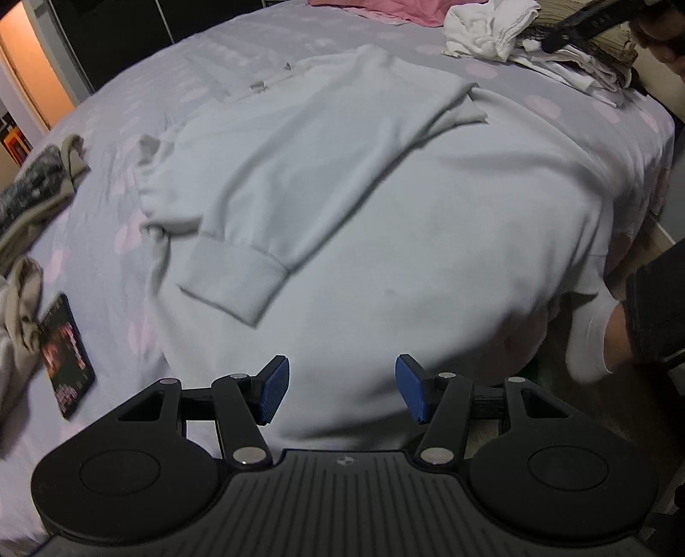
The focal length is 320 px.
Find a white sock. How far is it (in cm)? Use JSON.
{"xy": [586, 364], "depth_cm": 37.5}
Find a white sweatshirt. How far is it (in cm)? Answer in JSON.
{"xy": [267, 171], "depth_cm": 32.1}
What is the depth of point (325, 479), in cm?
5.3
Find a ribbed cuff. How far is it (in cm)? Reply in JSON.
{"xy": [236, 279], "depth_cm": 26.1}
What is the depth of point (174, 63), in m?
0.791
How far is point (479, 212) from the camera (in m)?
0.282
